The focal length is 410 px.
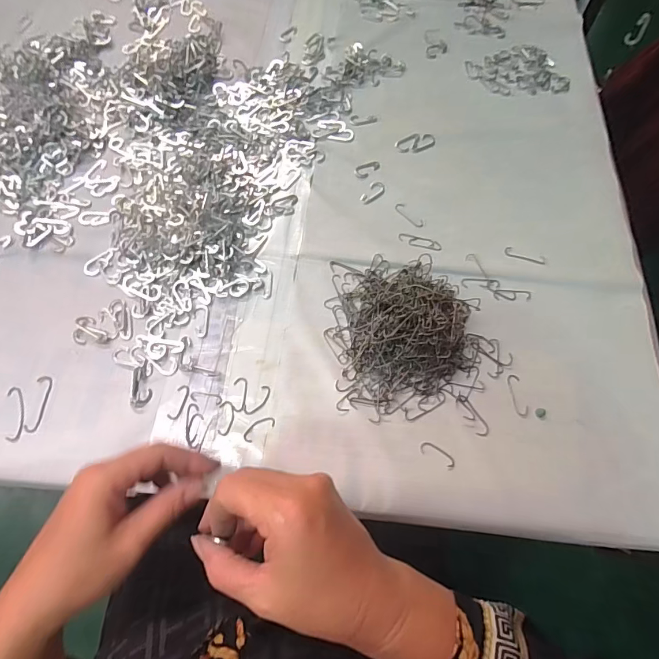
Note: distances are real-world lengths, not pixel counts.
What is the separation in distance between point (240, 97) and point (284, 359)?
1.265 ft

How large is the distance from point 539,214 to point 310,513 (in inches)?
18.14

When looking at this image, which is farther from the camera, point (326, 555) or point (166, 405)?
point (166, 405)

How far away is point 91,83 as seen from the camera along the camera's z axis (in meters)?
0.564

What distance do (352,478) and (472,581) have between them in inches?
36.25

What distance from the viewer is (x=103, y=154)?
521 mm

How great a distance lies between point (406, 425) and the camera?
0.400m

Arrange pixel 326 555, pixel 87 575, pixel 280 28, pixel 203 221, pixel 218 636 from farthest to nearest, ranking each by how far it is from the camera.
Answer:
1. pixel 280 28
2. pixel 203 221
3. pixel 218 636
4. pixel 87 575
5. pixel 326 555

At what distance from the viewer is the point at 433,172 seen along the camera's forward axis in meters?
0.527

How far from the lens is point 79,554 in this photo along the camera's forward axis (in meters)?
0.231

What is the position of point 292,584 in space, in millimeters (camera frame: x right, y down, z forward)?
(-18, 128, 206)

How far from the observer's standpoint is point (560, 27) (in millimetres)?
643

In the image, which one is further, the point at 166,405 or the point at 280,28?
the point at 280,28

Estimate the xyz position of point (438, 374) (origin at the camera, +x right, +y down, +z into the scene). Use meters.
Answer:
(0.110, 0.045, 0.413)

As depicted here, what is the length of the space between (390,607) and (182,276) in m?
0.365

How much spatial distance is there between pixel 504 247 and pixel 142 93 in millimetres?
508

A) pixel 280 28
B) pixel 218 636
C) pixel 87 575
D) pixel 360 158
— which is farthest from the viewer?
pixel 280 28

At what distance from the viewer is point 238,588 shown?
21.7cm

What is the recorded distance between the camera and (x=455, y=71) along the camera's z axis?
0.603 metres

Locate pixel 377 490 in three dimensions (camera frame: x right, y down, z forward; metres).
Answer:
(0.044, 0.148, 0.378)

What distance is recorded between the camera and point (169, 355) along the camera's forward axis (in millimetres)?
419

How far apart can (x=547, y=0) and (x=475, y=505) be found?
2.579ft

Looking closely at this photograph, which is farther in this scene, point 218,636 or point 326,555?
point 218,636
